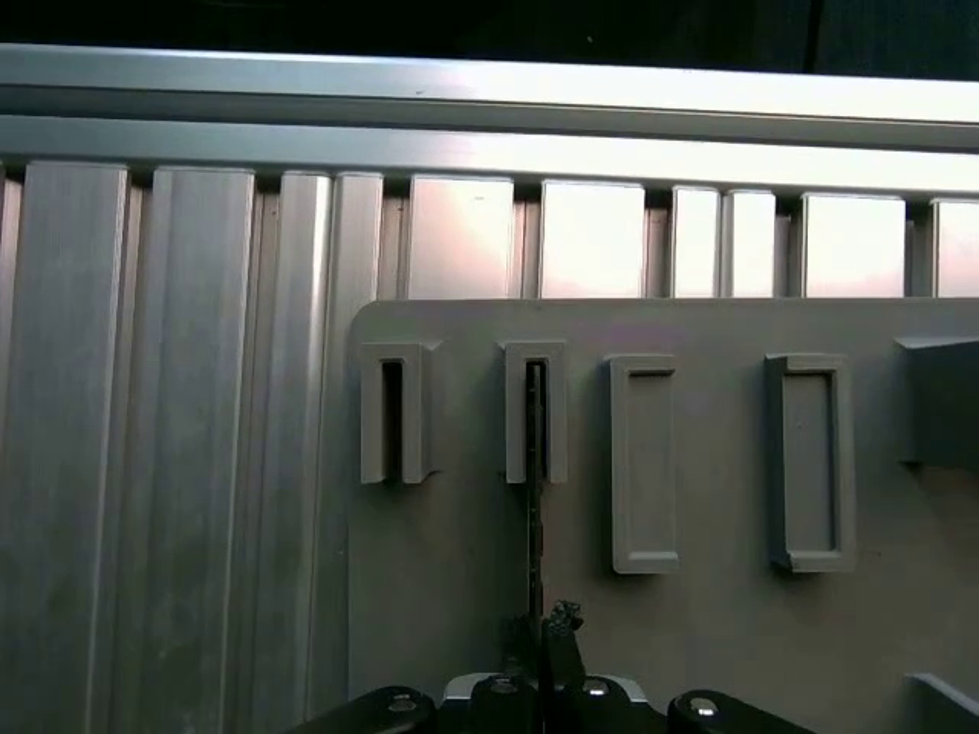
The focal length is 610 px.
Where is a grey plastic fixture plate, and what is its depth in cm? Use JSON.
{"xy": [767, 558], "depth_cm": 17.2}
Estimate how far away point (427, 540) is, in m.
0.173
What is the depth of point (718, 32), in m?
1.019
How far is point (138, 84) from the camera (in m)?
0.181
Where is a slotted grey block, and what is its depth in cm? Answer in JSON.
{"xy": [811, 405], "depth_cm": 16.5}
